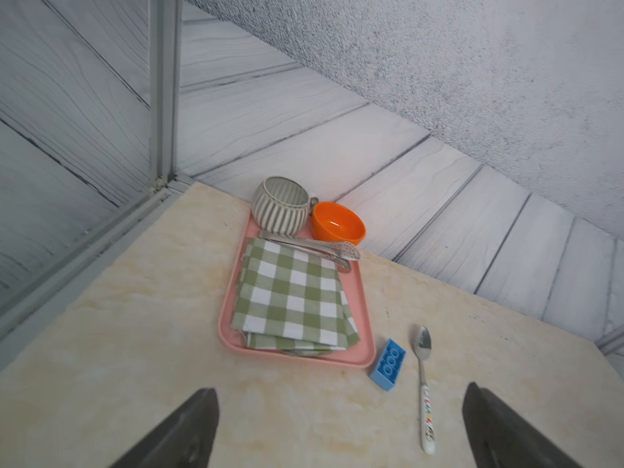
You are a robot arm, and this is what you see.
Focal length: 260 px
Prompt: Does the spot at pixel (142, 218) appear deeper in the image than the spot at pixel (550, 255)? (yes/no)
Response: No

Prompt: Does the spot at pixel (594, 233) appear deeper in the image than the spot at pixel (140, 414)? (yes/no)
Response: Yes

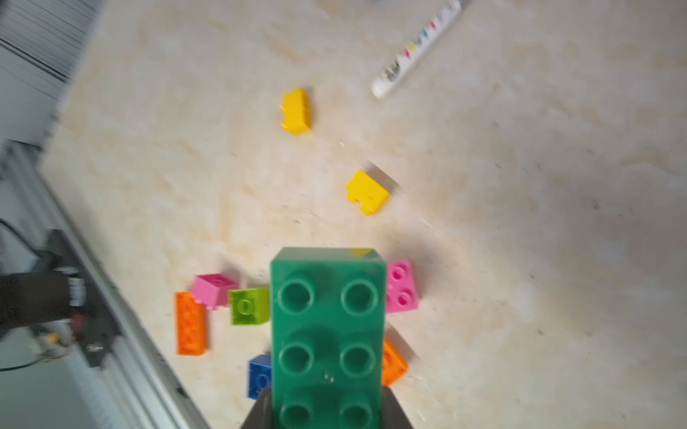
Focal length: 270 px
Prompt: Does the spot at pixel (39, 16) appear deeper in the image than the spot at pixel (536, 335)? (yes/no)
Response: Yes

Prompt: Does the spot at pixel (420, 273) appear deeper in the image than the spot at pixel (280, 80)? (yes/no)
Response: No

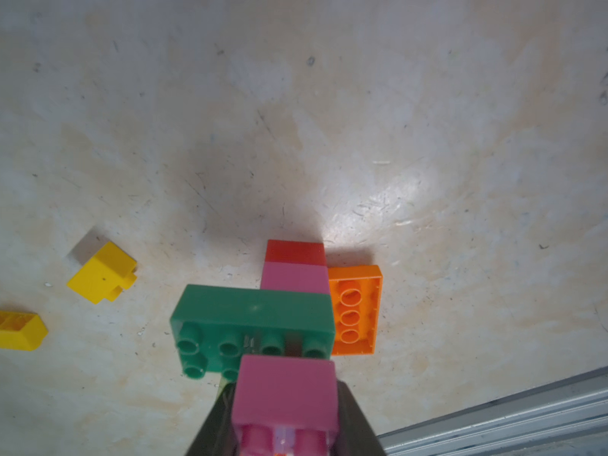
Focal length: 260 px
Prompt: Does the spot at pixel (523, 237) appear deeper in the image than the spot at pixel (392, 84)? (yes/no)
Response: Yes

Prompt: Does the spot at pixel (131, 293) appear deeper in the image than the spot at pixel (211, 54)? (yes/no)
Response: Yes

